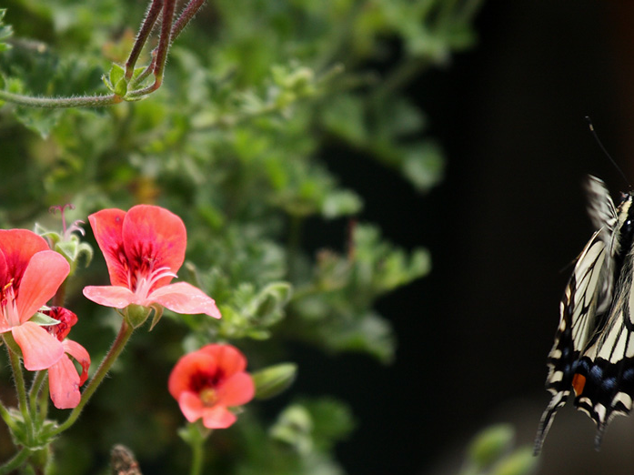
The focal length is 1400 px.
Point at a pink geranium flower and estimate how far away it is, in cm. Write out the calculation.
Position in the image: (145, 261)
Endpoints: (103, 212), (216, 318)
Span in the image = √((216 − 103)² + (318 − 212)²) = 155 px
True span ≈ 3.3 cm
Depth = focal length × true span / span in the image = 1400 × 3.3 / 155 = 29.8 cm
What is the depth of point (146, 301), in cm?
28.7
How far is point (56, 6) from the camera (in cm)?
36.7
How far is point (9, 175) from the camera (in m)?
0.365
